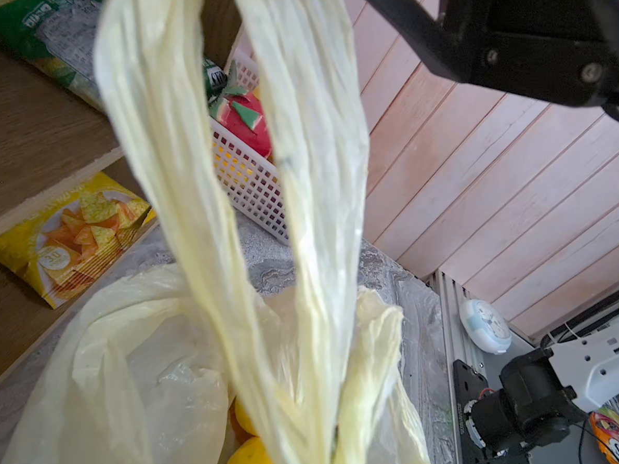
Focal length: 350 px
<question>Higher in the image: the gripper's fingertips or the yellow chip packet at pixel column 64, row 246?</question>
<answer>the yellow chip packet at pixel column 64, row 246</answer>
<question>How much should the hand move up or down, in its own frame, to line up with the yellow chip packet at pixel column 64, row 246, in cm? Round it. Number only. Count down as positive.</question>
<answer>+4</answer>
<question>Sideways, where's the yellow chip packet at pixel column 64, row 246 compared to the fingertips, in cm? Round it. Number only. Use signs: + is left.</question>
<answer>+22</answer>
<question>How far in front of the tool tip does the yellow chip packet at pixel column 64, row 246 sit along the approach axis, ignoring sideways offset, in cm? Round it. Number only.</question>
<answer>19</answer>
